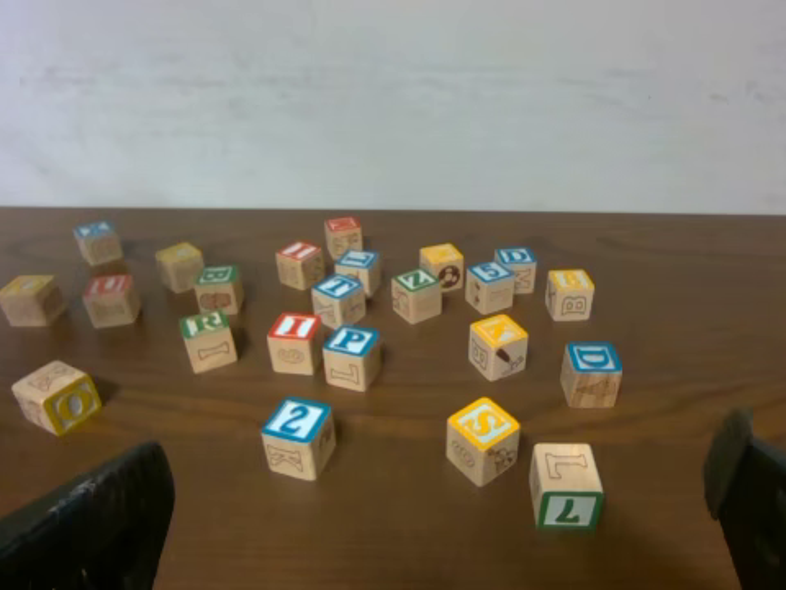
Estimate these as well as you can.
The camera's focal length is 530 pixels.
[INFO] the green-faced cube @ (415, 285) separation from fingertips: 13 inches
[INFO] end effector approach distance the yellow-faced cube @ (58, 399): 7 inches
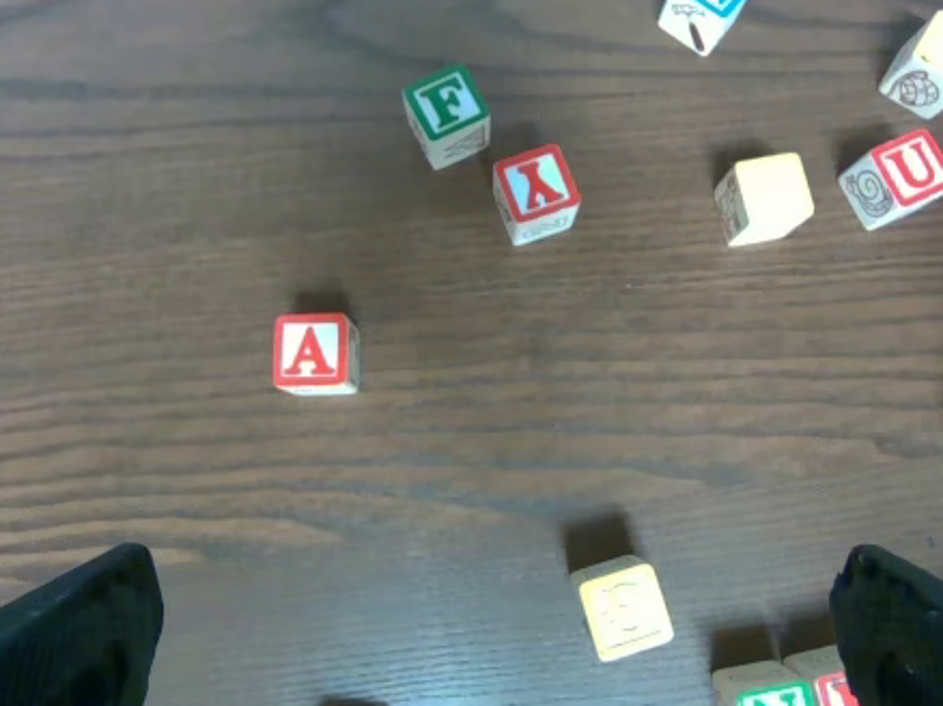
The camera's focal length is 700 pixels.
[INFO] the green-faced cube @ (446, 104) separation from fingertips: 10 inches
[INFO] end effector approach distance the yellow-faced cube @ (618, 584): 5 inches
